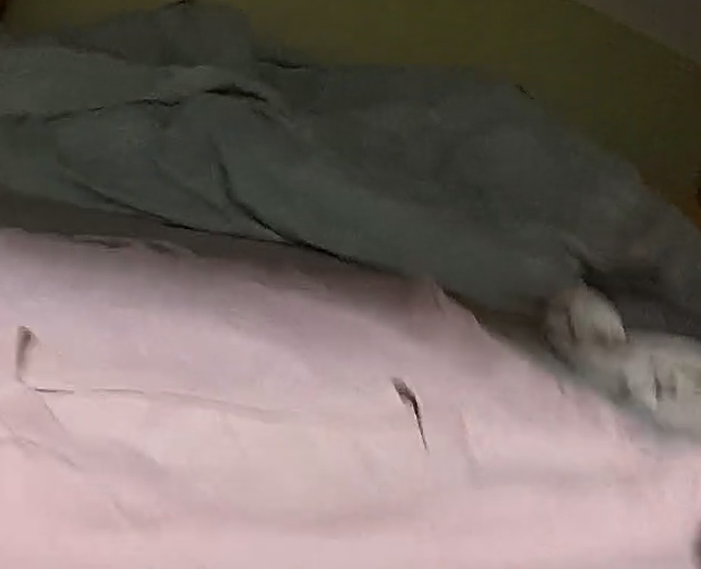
pixel (186, 0) observed depth: 105.9 cm.
pixel (480, 59) / pixel (179, 306) distance: 106.8 cm.
pixel (480, 59) depth estimate: 125.4 cm.
